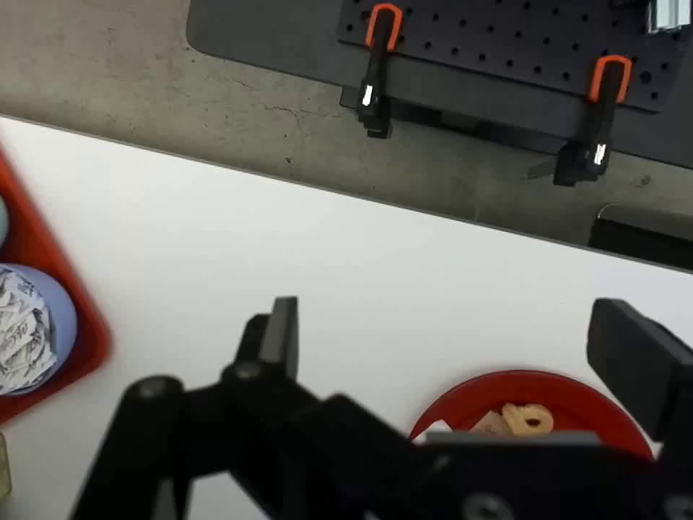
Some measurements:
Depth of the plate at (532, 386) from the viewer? 21.6 in.
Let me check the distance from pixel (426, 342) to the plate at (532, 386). 4.6 in.
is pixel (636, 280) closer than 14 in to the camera No.
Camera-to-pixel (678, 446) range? 3.5 in.
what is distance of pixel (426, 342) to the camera 22.9 in.
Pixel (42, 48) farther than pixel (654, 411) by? 56.1 in.
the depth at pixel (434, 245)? 22.2 in.
